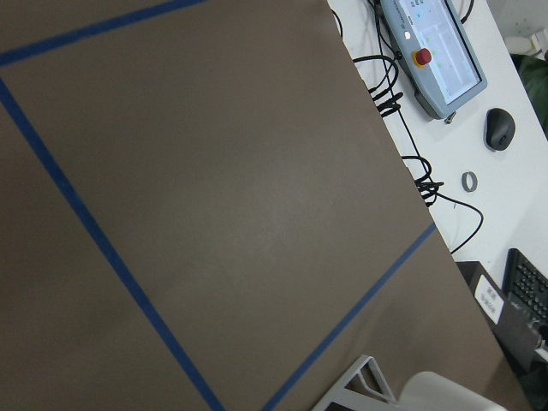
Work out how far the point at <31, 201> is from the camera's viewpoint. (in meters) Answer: The depth is 0.319 m.
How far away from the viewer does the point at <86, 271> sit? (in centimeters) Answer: It's 33.2 cm away.
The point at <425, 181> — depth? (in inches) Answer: 27.6 in from the camera.
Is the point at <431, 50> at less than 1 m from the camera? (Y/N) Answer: Y
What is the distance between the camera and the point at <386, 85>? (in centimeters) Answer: Looks like 71.6 cm.
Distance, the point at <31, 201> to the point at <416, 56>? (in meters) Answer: It comes to 0.689 m.
